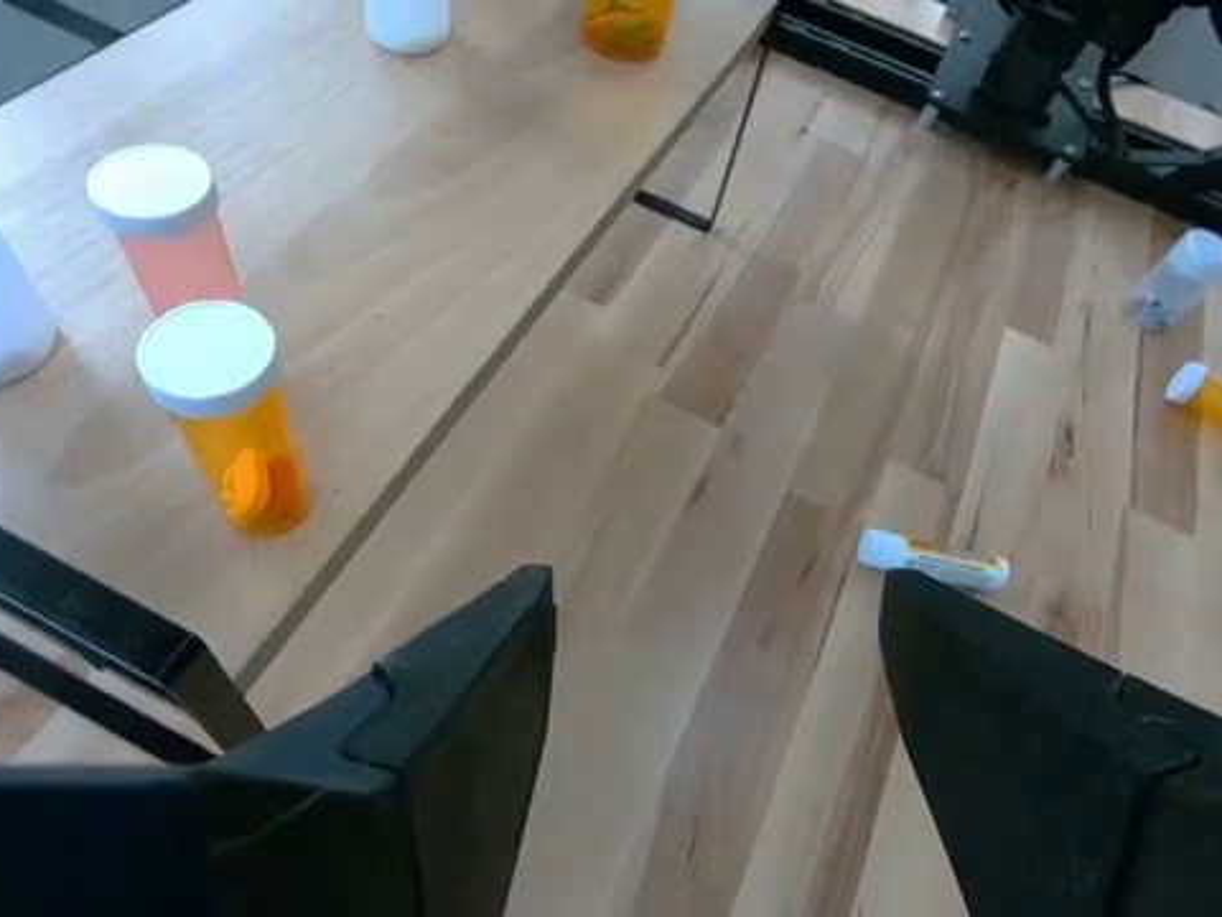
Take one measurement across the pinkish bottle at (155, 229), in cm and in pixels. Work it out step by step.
Real size ≈ 2.3 cm
Opposite edges: (117, 239), (218, 214)
Size in the image = sqrt((218 - 117)^2 + (239 - 214)^2) = 104 px
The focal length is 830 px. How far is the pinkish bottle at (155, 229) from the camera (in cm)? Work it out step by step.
Depth = focal length * real size / size in the image = 830 * 2.3 / 104 = 18.4 cm
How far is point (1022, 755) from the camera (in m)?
0.073
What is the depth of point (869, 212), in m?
0.567
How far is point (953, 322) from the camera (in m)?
0.521
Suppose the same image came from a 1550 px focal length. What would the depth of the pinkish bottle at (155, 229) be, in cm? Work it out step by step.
Depth = focal length * real size / size in the image = 1550 * 2.3 / 104 = 34.3 cm
